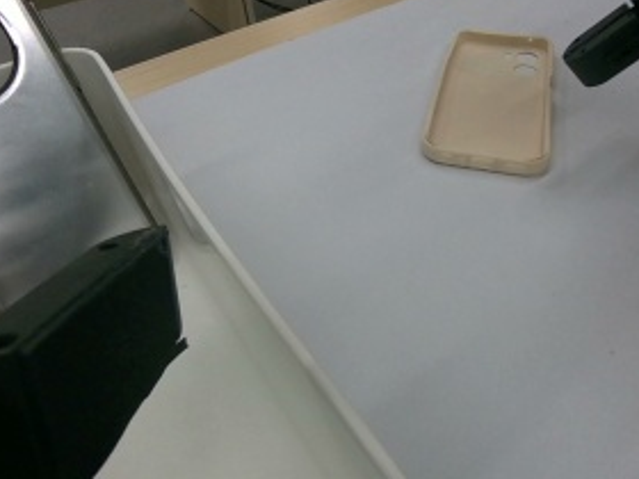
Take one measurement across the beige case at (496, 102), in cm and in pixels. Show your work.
Actual size: about 8.1 cm
Opposite edges: (438, 98), (549, 107)
Apparent size = sqrt((549 - 438)^2 + (107 - 98)^2) = 111 px
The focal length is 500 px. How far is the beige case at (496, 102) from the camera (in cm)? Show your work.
Distance = focal length * actual size / apparent size = 500 * 8.1 / 111 = 36.5 cm
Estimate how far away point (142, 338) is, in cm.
7.8
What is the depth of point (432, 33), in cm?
45.0
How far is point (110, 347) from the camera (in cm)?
7.0
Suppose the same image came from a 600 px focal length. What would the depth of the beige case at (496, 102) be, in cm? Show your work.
Distance = focal length * actual size / apparent size = 600 * 8.1 / 111 = 43.8 cm
